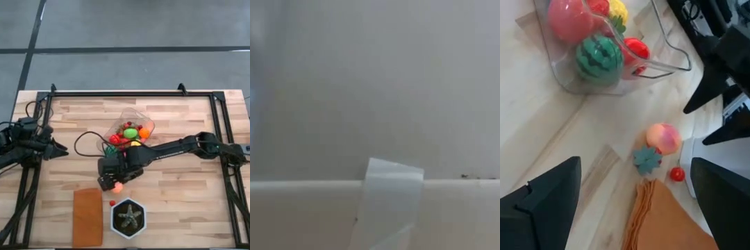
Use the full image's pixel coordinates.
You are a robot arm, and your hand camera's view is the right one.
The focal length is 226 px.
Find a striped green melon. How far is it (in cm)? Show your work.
Position in the image: (599, 60)
Endpoints: (599, 33), (599, 85)
Size in the image = 85 - 33 = 52 px
Actual size ≈ 5.9 cm
Distance = focal length * actual size / size in the image = 226 * 5.9 / 52 = 25.6 cm
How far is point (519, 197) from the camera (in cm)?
6.6
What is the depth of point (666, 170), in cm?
34.0
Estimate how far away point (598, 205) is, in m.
0.239
